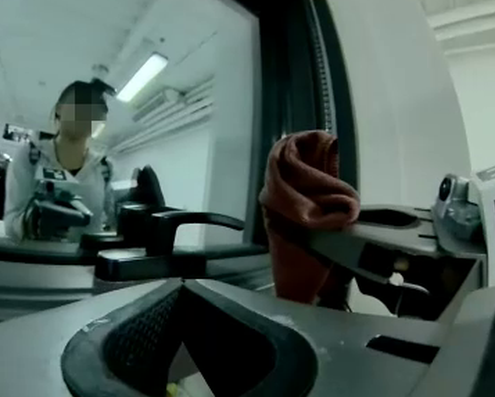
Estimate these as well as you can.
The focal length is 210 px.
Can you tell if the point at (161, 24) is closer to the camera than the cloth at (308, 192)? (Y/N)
N
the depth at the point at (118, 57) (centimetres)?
~163.6 centimetres
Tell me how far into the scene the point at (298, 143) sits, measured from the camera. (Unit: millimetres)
~173 millimetres
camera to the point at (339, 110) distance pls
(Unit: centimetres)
~44.2 centimetres
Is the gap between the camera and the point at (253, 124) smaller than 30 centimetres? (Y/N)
N
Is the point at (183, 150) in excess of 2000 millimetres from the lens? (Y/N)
Y
